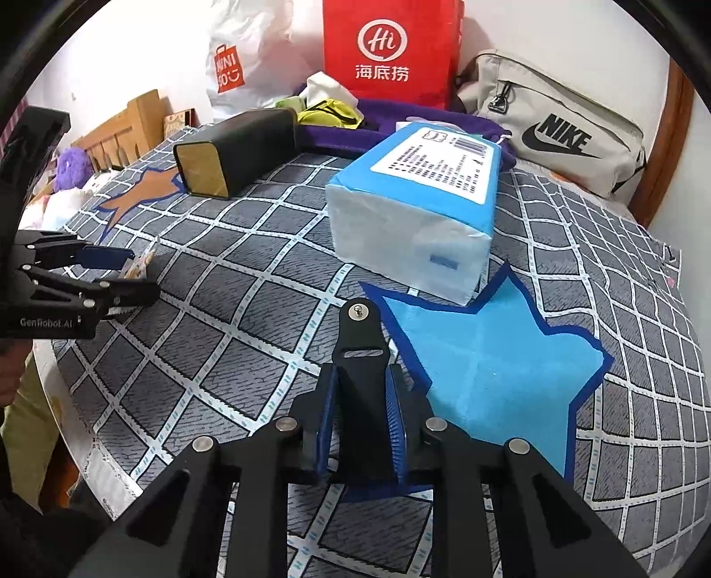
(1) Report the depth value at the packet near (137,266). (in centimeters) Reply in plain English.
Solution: I'd estimate 16.1 cm.
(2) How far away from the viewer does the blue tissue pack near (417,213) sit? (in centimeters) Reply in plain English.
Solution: That's 12.2 cm.
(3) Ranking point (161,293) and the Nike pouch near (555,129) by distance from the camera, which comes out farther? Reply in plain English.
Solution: It's the Nike pouch near (555,129).
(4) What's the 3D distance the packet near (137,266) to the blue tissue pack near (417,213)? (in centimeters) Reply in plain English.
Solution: Close to 20.7 cm.
